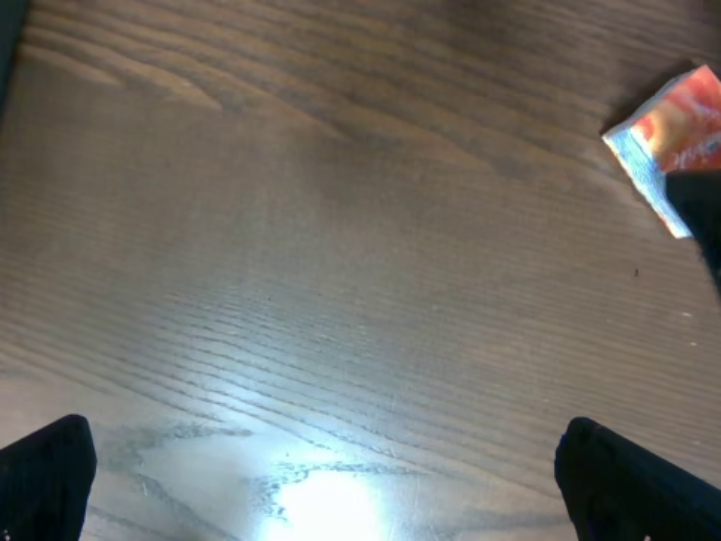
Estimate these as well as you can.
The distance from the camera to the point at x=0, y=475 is 67 mm.
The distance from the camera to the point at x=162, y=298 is 285 mm.
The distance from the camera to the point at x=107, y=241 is 281 mm.
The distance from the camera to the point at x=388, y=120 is 285 mm.
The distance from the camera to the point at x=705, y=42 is 291 mm.
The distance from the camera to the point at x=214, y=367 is 290 mm.
